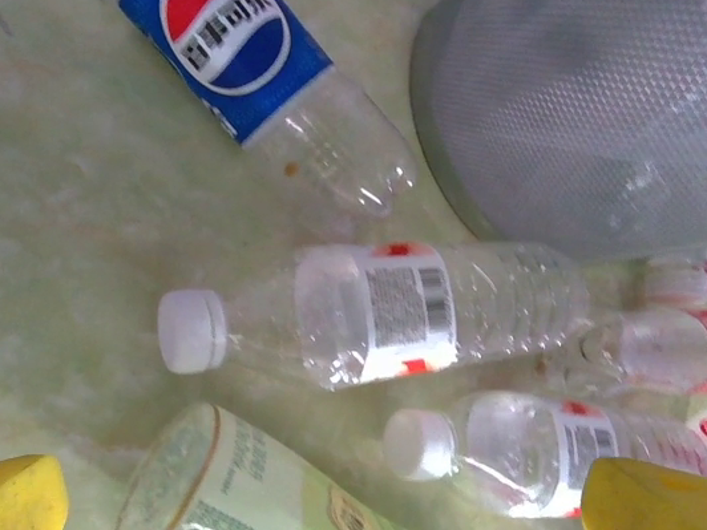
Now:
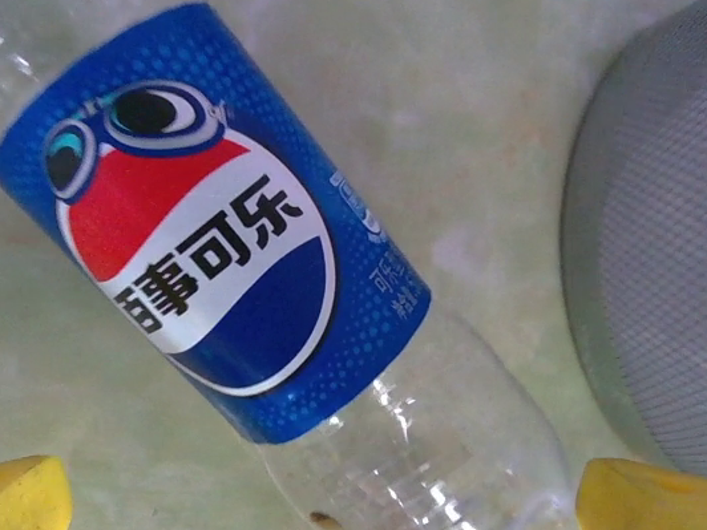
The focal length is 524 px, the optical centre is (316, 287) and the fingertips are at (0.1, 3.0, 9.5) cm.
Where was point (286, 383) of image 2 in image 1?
[266, 85]
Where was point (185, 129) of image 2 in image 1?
out of view
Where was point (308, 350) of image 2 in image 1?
[277, 68]
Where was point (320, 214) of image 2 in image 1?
[280, 8]
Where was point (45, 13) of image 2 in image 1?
out of view
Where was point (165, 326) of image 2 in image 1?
[212, 57]
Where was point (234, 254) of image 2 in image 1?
[244, 16]
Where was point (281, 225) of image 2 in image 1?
[263, 7]
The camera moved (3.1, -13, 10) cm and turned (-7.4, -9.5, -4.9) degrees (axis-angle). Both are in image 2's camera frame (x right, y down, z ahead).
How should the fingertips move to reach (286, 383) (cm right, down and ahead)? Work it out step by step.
Same point in image 1: (266, 85)
Lens distortion: small
Without the rotation = (266, 85) rotated by (7.4, 9.5, 4.9) degrees = (374, 2)
Parallax in y = 2 - 383 = -381 px
Pixels from centre = 2 - 287 = -285 px
Depth = (focal length · move down - pixels from centre · move ahead) / parallax = (524 · (-13) - (-285) · 10) / (-381) = (-6812 - (-2850)) / (-381) = -3962 / (-381) = 10.4 cm
Right of the camera = (x - centre x) · depth / focal length = (286 - 316) · 10.4 / 524 = -0.6 cm
Down from the camera = (y - centre y) · depth / focal length = (383 - 287) · 10.4 / 524 = 1.9 cm
From the fingertips = (right, down, depth) - fingertips = (-0.6, 1.9, 10.4) - (0.1, 3.0, 9.5) = (-0.7, -1.1, 0.9) cm
If I closed now, would that point be between the fingertips? maybe
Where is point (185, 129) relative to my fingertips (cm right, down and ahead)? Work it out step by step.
Same point in image 1: out of view, so can't triangulate
Depth ≈ 8.6 cm
Right of the camera = (x - centre x) · depth / focal length = (185 - 316) · 8.6 / 524 = -2.1 cm
Down from the camera = (y - centre y) · depth / focal length = (129 - 287) · 8.6 / 524 = -2.6 cm
From the fingertips = (right, down, depth) - fingertips = (-2.1, -2.6, 8.6) - (0.1, 3.0, 9.5) = (-2.2, -5.6, -0.9) cm
If I closed now, would that point be between the fingertips? no
